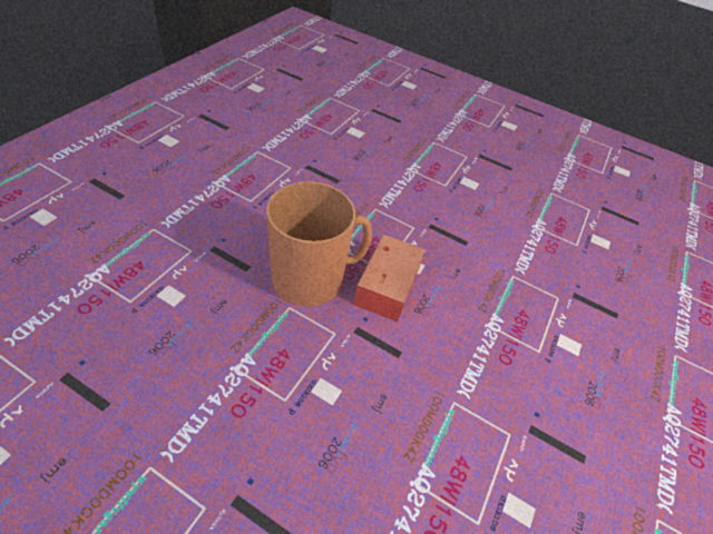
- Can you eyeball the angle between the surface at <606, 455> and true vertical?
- 90°
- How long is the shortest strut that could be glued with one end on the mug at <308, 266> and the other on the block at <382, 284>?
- 0.9 cm
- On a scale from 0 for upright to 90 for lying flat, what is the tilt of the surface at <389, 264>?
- 90°
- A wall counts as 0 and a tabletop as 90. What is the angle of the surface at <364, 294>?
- 1°
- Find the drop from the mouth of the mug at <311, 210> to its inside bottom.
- 11.5 cm
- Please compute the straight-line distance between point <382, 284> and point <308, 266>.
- 9.8 cm
